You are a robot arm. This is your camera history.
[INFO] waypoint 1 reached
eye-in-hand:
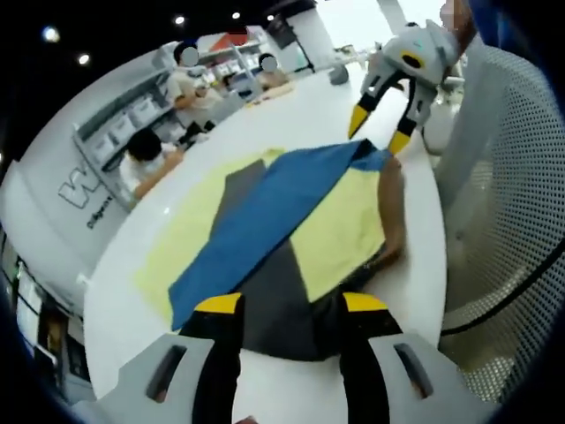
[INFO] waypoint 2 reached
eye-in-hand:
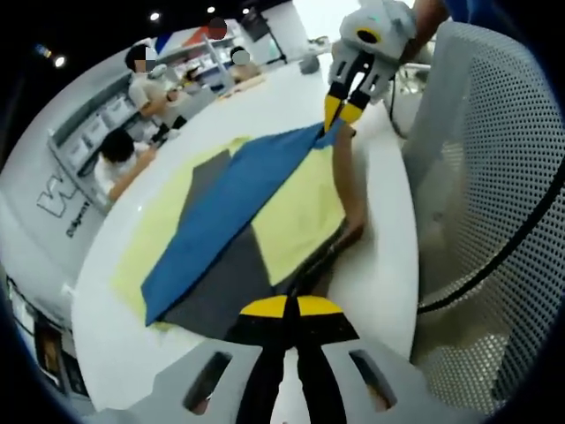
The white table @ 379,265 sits 12 cm from the camera.
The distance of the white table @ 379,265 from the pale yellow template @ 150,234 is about 35 cm.
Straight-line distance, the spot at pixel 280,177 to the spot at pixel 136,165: 101 cm.
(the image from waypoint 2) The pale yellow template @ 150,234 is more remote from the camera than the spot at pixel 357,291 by 16 cm.
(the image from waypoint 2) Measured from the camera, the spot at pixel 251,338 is 6 cm away.
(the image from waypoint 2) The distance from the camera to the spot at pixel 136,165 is 76 cm.
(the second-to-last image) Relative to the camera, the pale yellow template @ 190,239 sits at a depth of 29 cm.
